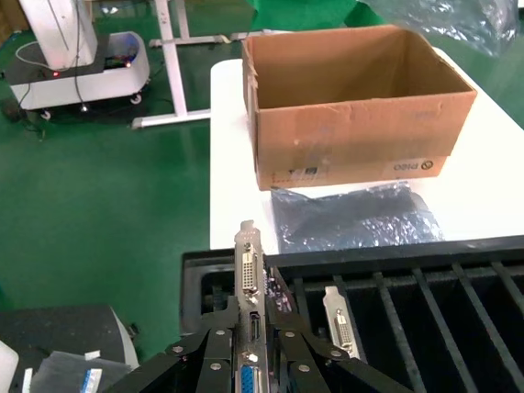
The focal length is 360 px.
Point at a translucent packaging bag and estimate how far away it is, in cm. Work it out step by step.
Location: (388, 214)
Opposite edges: (276, 221), (429, 211)
Size in the image = sqrt((429 - 276)^2 + (221 - 211)^2) = 153 px
Real size: about 22.4 cm
Distance from the camera = focal length * real size / size in the image = 360 * 22.4 / 153 = 52.7 cm
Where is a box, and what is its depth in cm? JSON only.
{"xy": [350, 106], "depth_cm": 50.0}
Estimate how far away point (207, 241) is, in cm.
138.8
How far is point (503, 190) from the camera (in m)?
0.584
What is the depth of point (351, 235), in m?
0.504
